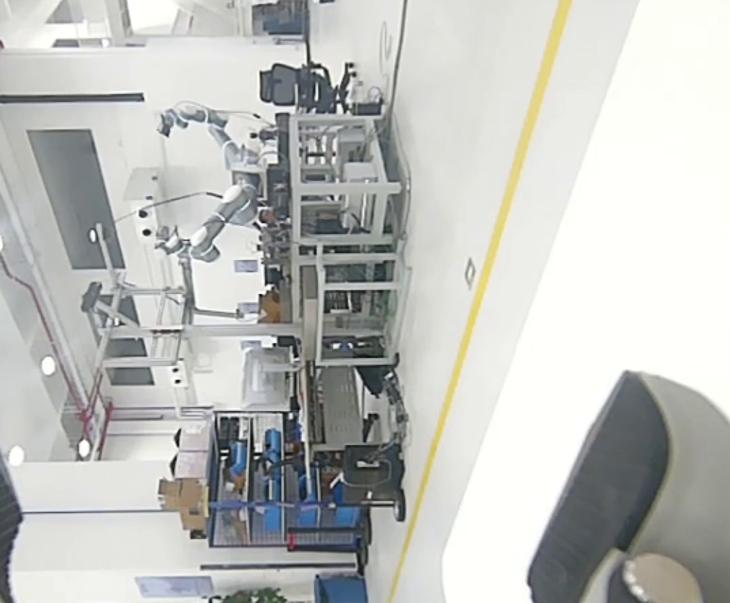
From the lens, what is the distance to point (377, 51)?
5.25 metres

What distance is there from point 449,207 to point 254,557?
12.897 ft

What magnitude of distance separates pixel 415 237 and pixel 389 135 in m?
1.17

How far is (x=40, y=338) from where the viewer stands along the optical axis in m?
6.15

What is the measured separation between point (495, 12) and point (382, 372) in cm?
271.3

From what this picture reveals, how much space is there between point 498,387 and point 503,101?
1205mm

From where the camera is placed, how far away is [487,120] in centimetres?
292.4

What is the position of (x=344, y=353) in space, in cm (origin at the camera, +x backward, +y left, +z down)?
(-482.6, 20.4, 44.5)

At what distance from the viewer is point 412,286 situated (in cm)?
427.7

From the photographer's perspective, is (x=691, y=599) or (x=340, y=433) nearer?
(x=691, y=599)

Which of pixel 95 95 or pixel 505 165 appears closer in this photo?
pixel 505 165

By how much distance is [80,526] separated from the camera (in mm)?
5330

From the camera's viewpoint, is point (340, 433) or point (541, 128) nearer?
point (541, 128)

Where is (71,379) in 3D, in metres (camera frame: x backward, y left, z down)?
(-6.341, 3.324, 0.889)

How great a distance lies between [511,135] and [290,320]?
287.0cm

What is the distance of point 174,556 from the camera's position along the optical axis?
532.5 centimetres

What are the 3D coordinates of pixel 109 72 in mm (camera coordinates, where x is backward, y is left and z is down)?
(-5727, 2468, -2134)

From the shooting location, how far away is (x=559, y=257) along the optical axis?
2.002 feet

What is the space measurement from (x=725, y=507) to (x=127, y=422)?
22.805 ft

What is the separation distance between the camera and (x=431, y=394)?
12.316 feet

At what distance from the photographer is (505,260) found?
2687mm

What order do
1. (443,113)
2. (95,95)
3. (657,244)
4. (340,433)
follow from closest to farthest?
(657,244), (443,113), (340,433), (95,95)

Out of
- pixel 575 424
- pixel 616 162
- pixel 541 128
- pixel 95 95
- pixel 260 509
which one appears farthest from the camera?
pixel 95 95
